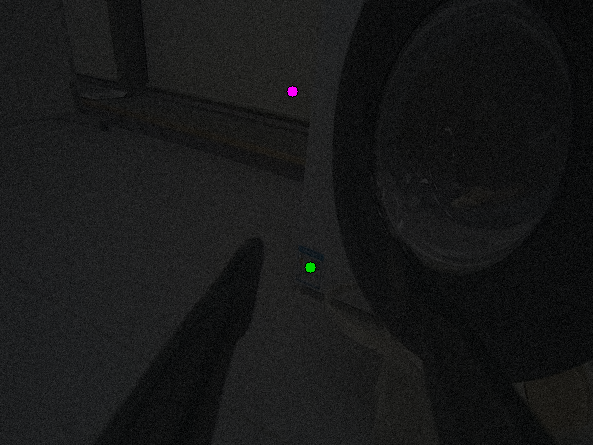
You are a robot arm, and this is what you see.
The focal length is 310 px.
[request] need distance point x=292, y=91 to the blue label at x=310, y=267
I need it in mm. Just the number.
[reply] 1293
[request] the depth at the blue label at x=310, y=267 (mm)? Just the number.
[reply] 756
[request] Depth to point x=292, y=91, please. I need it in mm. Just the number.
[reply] 1735
